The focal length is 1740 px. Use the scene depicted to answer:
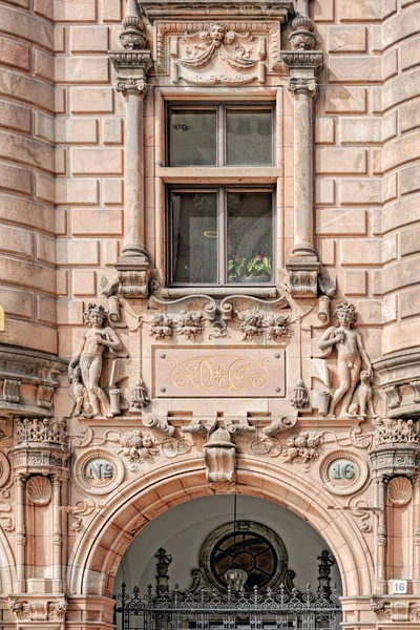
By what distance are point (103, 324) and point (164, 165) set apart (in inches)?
94.6

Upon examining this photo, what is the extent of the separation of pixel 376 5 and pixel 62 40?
4.43 meters

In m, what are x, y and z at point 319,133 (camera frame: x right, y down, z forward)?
(1.52, -2.51, 24.09)

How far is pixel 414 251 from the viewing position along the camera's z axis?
76.3 feet

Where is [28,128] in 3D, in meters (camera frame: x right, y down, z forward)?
(-2.48, -2.55, 23.81)

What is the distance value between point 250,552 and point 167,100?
770cm

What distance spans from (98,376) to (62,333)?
0.83 m

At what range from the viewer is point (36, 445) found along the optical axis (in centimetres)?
2322

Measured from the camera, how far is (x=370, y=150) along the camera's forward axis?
24062 mm

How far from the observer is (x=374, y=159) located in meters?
24.1

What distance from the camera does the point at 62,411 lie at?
2364 centimetres

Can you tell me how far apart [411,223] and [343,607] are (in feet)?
17.3

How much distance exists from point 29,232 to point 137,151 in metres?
1.86

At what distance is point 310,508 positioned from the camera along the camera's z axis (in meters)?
23.6

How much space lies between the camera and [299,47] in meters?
24.0

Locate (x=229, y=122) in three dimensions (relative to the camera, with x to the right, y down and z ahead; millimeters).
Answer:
(274, -2713, 24469)

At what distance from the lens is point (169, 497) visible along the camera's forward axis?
78.2 feet

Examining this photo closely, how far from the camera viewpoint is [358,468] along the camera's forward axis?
77.2ft
